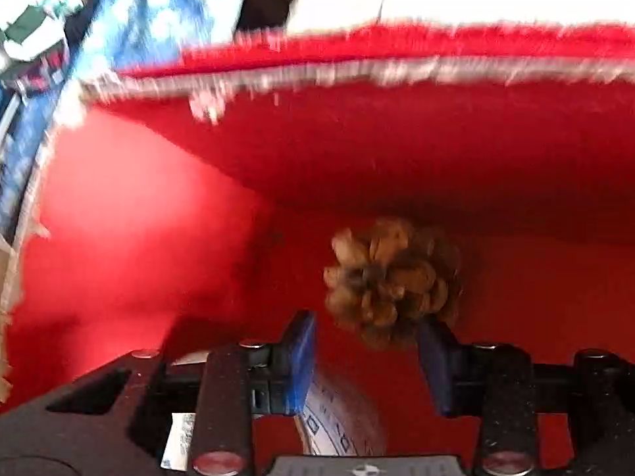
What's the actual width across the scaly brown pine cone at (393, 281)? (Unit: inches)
1.9 inches
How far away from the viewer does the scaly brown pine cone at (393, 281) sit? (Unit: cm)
16.3 centimeters
